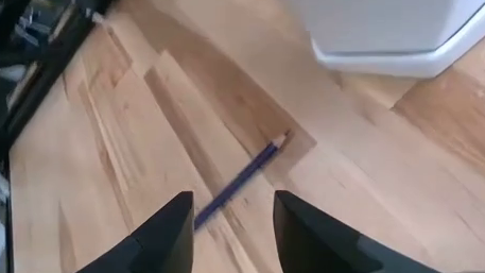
how much to nudge the hand left or right for the dark pencil
Round it. Say it as you would aloud. Answer: right by four centimetres
Given the gripper's current pointing direction, how far ahead of the fingertips is the dark pencil? Round it. Say it as you would aloud. Answer: fourteen centimetres
